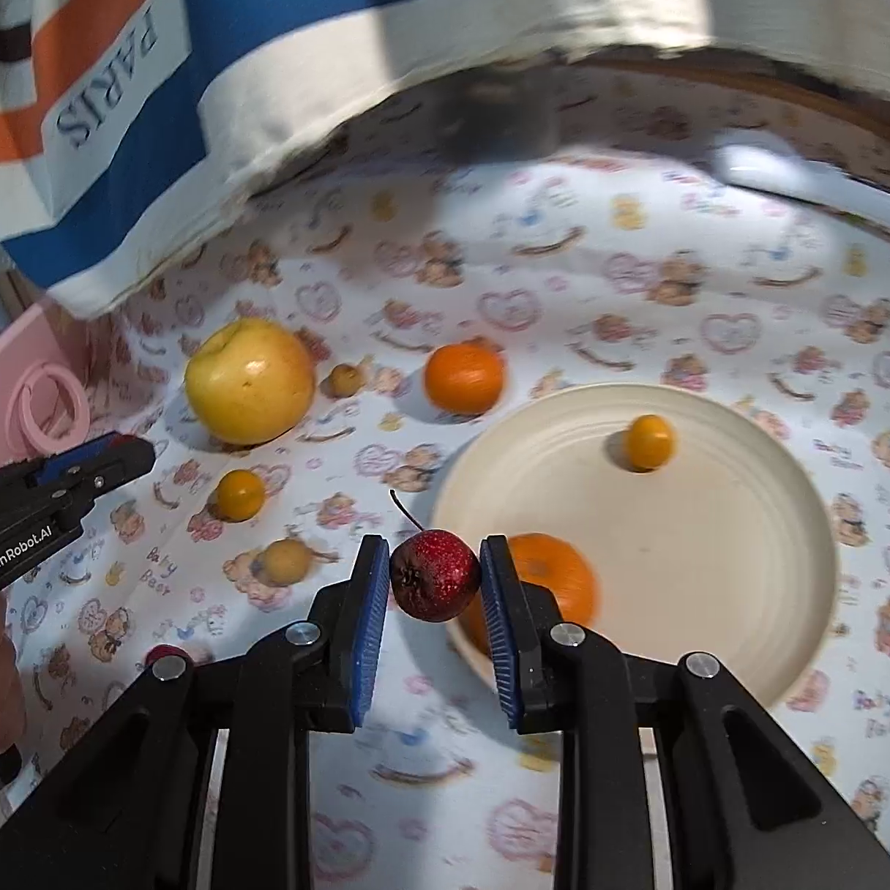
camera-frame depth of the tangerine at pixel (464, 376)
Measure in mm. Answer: 257 millimeters
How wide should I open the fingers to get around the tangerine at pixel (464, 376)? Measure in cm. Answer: 4.7 centimeters
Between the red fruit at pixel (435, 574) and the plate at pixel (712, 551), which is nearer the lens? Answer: the red fruit
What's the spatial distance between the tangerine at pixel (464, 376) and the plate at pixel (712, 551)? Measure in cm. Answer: 16.5 centimeters
